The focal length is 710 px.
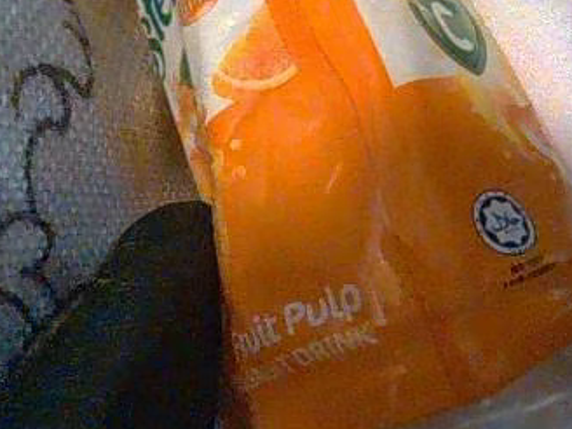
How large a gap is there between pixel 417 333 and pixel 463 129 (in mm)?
25

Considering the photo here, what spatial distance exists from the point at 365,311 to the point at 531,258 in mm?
21

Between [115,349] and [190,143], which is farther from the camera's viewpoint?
[190,143]

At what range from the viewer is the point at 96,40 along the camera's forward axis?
107 mm

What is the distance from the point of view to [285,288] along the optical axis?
82 mm

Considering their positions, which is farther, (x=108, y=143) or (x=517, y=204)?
(x=108, y=143)

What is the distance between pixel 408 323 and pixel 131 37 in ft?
0.220

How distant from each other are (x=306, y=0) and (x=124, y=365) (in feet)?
0.163

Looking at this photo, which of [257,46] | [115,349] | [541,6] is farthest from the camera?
[541,6]

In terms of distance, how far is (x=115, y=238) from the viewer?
0.099 meters

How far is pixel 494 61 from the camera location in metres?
0.096

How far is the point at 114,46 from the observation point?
11.1 centimetres

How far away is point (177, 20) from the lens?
100mm

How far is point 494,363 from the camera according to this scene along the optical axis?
0.078 metres

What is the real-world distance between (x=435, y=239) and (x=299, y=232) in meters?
0.015

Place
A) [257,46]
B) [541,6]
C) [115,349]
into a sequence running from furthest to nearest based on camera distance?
[541,6] → [257,46] → [115,349]

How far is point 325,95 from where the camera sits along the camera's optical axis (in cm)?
8.5

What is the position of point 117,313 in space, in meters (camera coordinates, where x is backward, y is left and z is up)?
(-0.074, 0.017, -0.010)

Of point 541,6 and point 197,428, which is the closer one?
point 197,428

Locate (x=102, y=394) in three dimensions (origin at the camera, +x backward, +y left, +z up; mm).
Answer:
(-64, 16, -16)

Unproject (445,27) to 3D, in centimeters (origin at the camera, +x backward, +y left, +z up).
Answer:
(-9.2, -2.1, 2.5)

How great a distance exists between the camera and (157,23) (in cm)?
10.4
